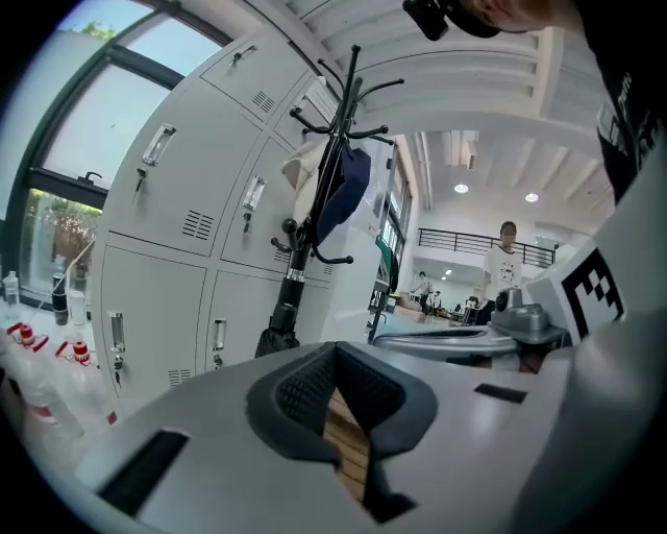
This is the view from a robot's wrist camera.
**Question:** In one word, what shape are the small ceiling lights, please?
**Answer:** Round

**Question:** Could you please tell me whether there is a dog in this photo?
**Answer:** No, there isn't.

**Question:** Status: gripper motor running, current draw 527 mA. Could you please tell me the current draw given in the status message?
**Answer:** The current draw is 527 mA.

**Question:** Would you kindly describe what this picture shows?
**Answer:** A fisheye view of a bright indoor room shows grey lockers, a black coat stand with items hanging on it, bottles by a window, and people nearby and in the background, with a dark gripper at the front.

**Question:** Depth estimate for the surface at (x=450, y=158), please.
**Answer:** about 139 in

